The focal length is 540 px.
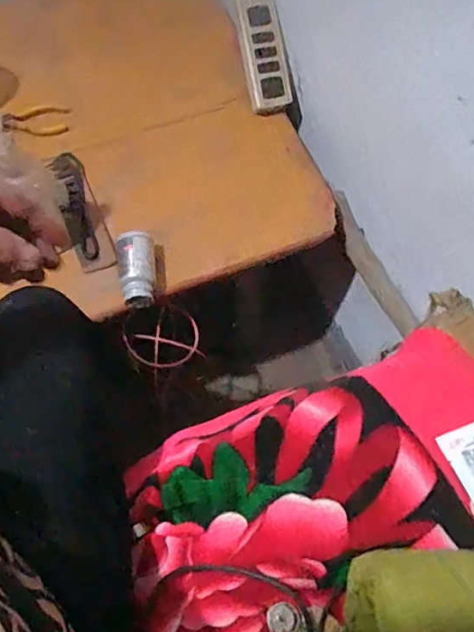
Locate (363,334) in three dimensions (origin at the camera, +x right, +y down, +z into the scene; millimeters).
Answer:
(247, 45, 1113)

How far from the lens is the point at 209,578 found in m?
0.449

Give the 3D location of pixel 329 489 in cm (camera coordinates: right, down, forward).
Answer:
(7.9, 15.4, 46.8)

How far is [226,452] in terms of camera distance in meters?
0.514

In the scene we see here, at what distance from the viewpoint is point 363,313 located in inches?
42.71

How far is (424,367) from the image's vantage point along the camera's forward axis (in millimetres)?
537

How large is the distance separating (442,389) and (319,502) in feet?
0.534

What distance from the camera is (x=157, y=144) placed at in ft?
2.952

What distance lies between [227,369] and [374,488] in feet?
2.266

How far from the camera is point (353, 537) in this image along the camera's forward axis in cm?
44.2

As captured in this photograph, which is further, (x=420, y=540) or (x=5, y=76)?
(x=5, y=76)

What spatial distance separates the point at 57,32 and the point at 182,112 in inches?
9.37

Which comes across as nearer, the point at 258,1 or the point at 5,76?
the point at 258,1

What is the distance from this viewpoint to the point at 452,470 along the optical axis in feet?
1.587

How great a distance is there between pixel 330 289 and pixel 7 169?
620 mm

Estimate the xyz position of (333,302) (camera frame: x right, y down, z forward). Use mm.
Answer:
(178, -18, 1061)

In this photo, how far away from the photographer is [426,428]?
0.501m

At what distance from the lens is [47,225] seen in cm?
40.8

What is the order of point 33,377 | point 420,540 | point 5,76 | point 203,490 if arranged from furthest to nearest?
1. point 5,76
2. point 33,377
3. point 203,490
4. point 420,540

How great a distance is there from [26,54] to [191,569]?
2.715ft

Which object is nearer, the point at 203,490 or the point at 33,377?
the point at 203,490

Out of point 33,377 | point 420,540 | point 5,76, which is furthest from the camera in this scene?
point 5,76

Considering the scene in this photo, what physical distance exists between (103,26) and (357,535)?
867mm
